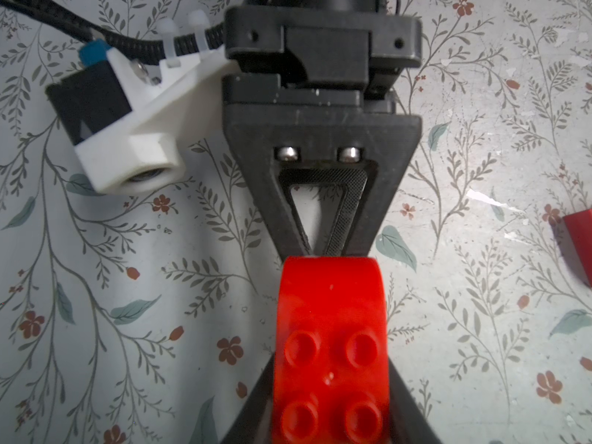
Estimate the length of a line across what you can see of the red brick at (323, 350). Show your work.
Real size ~ 3.2 cm
Opposite edges: (275, 350), (387, 350)
Size in the image = 387 - 275 = 112 px
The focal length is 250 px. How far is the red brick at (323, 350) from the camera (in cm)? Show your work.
Distance = focal length * real size / size in the image = 250 * 3.2 / 112 = 7.1 cm
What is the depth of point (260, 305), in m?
0.166
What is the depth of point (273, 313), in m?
0.165
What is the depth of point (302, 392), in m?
0.067
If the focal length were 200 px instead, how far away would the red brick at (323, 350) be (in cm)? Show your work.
Distance = focal length * real size / size in the image = 200 * 3.2 / 112 = 5.7 cm
